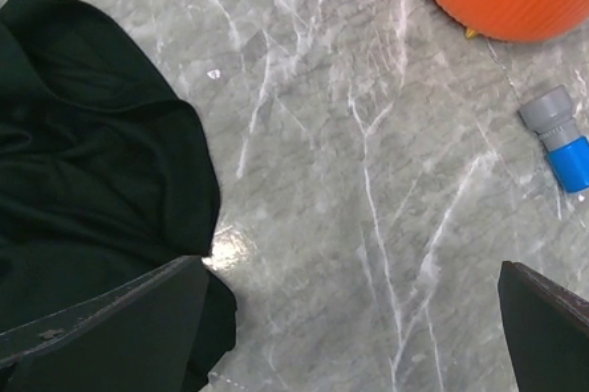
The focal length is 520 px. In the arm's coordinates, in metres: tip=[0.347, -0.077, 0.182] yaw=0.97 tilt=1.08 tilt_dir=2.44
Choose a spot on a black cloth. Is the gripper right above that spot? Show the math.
Black cloth: pixel (82, 179)
Spot straight below the gripper: (307, 289)
Error right in the picture ≈ -0.123 m
Error up in the picture ≈ 0.054 m
Picture right, in the arm's axes = (cos(yaw), sin(yaw)) = (cos(0.97), sin(0.97)) = (0.565, 0.825)
Picture up, in the arm's axes = (-sin(yaw), cos(yaw)) = (-0.825, 0.565)
Move = error right × picture right + error up × picture up = -0.123 × (0.565, 0.825) + 0.054 × (-0.825, 0.565) = (-0.114, -0.071) m
New position = tip + move = (0.347, -0.077) + (-0.114, -0.071) = (0.233, -0.148) m
Distance to move = √((-0.114)² + (-0.071)²) = 0.134 m
Lined up (within 0.02 m)? 0.134 ≥ 0.02, so no
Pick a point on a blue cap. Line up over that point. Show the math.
Blue cap: pixel (575, 163)
Spot straight below the gripper: (307, 289)
Error right in the picture ≈ 0.166 m
Error up in the picture ≈ 0.083 m
Picture right, in the arm's axes = (cos(yaw), sin(yaw)) = (cos(0.97), sin(0.97)) = (0.565, 0.825)
Picture up, in the arm's axes = (-sin(yaw), cos(yaw)) = (-0.825, 0.565)
Move = error right × picture right + error up × picture up = 0.166 × (0.565, 0.825) + 0.083 × (-0.825, 0.565) = (0.025, 0.184) m
New position = tip + move = (0.347, -0.077) + (0.025, 0.184) = (0.372, 0.107) m
Distance to move = √(0.025² + 0.184²) = 0.186 m
Lined up to begin with (within 0.02 m)? 0.186 ≥ 0.02, so no
